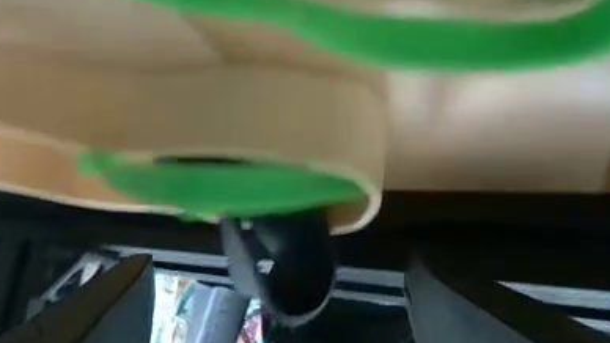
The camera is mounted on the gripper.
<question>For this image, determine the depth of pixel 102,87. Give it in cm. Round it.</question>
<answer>That's 8 cm.</answer>
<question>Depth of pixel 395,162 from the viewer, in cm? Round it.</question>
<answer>Depth: 11 cm.</answer>
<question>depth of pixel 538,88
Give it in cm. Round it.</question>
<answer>That's 7 cm.</answer>
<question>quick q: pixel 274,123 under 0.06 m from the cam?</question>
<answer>No.</answer>
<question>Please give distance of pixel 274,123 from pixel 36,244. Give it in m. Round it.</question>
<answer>0.13 m</answer>
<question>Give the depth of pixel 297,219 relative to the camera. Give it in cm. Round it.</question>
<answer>Close to 11 cm.</answer>
